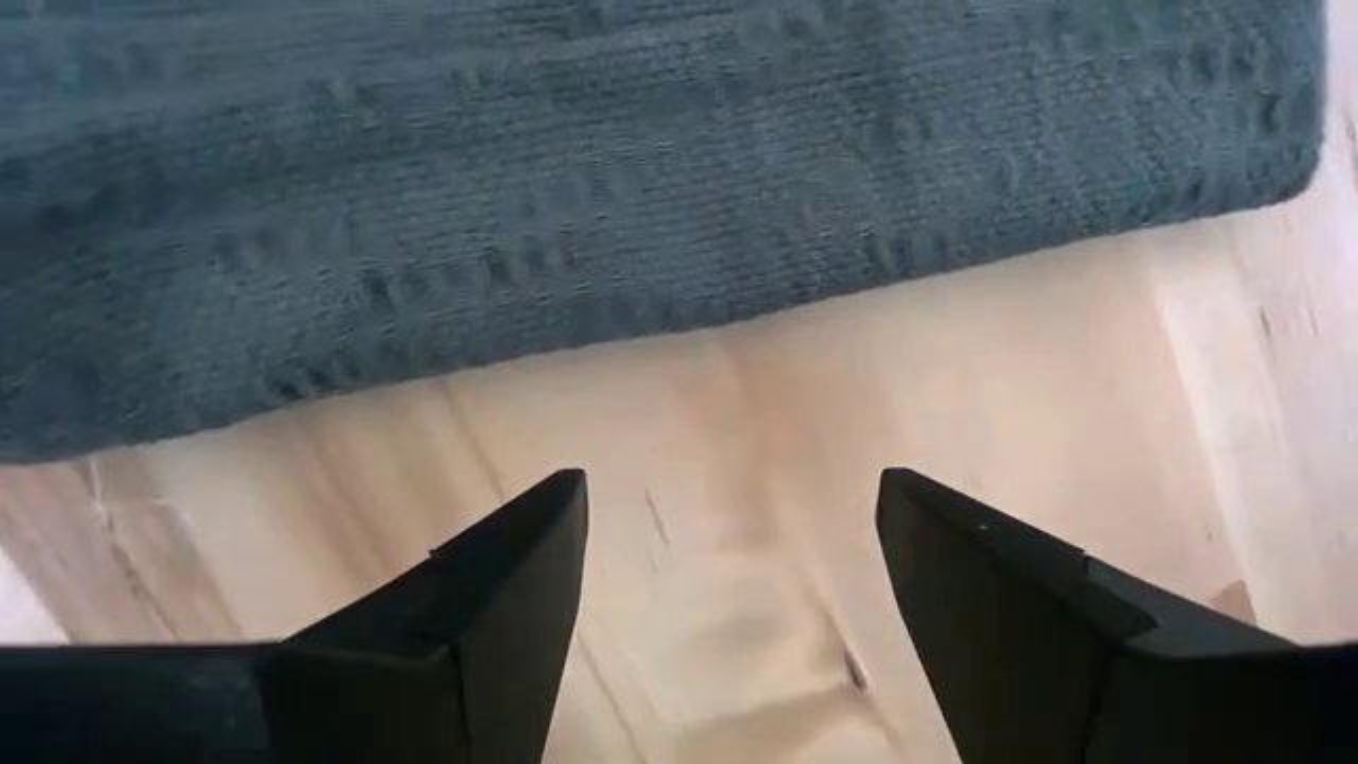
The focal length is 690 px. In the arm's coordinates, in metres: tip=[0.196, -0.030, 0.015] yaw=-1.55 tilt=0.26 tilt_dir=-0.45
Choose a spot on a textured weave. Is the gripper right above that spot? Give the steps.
Textured weave: pixel (346, 194)
Spot straight below the gripper: (718, 465)
Error right in the image ≈ -0.062 m
Error up in the image ≈ 0.048 m
Image right, in the arm's axes = (cos(yaw), sin(yaw)) = (cos(-1.55), sin(-1.55)) = (0.021, -1.000)
Image up, in the arm's axes = (-sin(yaw), cos(yaw)) = (1.000, 0.021)
Move = error right × image right + error up × image up = -0.062 × (0.021, -1.000) + 0.048 × (1.000, 0.021) = (0.047, 0.063) m
Goal = tip + move = (0.196, -0.030) + (0.047, 0.063) = (0.243, 0.033) m
Length of the move = √(0.047² + 0.063²) = 0.079 m
Lined up (within 0.02 m)? 0.079 ≥ 0.02, so no
